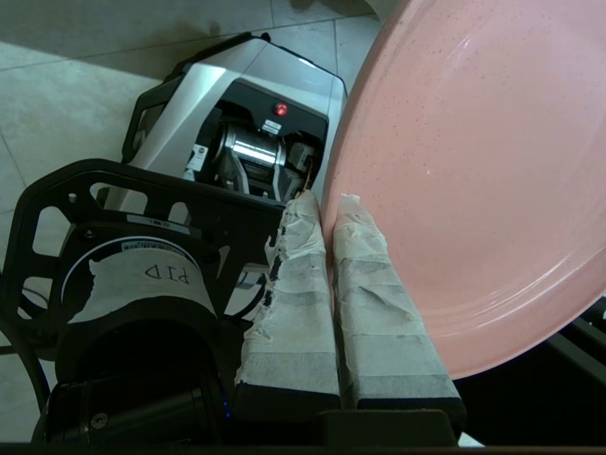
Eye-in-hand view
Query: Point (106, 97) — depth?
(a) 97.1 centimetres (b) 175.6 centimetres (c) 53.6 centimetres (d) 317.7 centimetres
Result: a
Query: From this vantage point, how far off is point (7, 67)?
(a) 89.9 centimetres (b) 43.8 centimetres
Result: a
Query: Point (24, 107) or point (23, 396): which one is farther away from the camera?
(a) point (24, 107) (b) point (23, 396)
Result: b
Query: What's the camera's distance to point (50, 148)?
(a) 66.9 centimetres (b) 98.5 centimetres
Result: b
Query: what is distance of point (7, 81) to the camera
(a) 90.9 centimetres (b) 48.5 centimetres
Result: a
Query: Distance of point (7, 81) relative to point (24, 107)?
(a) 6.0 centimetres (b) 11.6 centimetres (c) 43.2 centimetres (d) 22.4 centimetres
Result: a
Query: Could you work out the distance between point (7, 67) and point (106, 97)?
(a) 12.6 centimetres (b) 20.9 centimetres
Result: b
